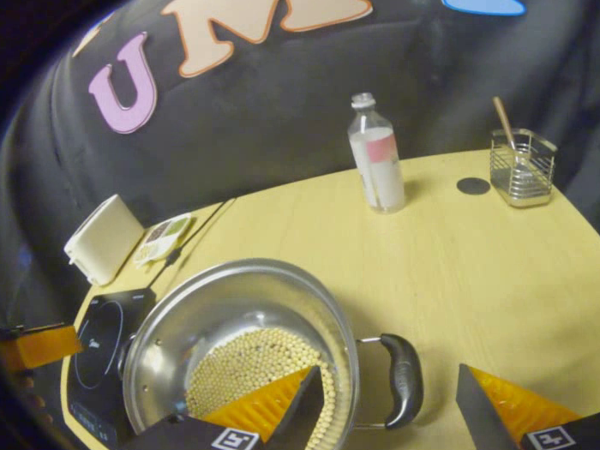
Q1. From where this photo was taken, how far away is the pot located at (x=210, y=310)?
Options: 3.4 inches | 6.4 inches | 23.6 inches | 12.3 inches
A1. 12.3 inches

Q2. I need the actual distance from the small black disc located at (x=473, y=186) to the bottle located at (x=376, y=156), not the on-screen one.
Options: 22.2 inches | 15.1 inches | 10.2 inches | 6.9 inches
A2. 6.9 inches

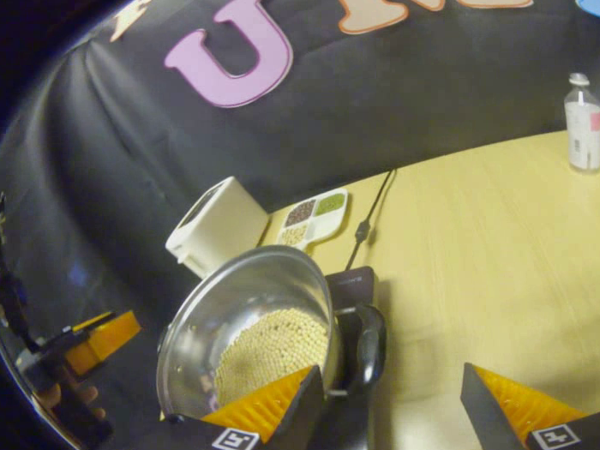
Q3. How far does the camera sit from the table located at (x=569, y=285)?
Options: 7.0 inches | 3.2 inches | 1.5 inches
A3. 7.0 inches

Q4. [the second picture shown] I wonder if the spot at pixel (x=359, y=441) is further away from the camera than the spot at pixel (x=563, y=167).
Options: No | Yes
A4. No

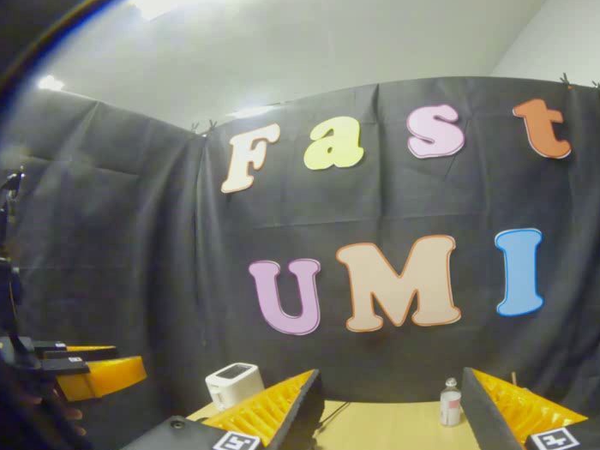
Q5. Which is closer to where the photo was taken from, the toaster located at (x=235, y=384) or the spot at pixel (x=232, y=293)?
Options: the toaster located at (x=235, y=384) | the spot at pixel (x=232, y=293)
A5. the toaster located at (x=235, y=384)

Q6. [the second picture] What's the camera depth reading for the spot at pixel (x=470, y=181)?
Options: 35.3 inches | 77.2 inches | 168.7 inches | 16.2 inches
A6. 16.2 inches

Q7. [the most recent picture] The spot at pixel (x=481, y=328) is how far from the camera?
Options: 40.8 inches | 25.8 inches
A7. 25.8 inches

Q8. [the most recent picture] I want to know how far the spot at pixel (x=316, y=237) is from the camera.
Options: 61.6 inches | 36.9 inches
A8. 36.9 inches

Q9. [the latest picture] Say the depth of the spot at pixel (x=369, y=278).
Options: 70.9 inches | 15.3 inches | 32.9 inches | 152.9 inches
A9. 32.9 inches

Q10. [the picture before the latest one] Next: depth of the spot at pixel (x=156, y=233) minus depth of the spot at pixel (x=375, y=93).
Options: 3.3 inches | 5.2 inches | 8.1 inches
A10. 8.1 inches

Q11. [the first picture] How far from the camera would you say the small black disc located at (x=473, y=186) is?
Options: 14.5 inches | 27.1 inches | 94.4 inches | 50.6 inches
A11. 14.5 inches

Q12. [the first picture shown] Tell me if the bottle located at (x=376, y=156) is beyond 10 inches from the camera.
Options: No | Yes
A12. Yes

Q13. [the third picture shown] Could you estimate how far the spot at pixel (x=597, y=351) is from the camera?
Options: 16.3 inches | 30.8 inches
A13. 16.3 inches

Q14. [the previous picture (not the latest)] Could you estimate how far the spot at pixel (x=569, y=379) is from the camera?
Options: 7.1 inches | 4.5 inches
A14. 4.5 inches

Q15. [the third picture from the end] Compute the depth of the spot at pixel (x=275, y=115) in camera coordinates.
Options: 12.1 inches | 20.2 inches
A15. 20.2 inches

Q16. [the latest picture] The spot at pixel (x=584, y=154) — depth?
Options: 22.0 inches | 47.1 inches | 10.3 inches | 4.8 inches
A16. 22.0 inches

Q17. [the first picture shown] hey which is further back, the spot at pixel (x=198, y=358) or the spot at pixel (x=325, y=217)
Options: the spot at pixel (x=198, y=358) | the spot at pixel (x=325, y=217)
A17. the spot at pixel (x=325, y=217)

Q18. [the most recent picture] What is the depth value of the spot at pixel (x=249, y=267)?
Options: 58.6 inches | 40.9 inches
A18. 40.9 inches

